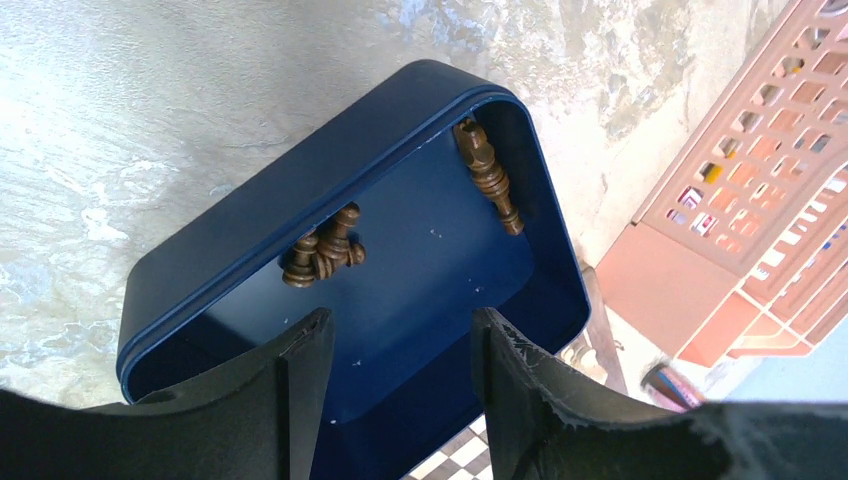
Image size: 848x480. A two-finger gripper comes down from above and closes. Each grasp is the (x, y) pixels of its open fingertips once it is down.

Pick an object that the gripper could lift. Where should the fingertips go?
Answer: [[337, 69], [388, 191]]

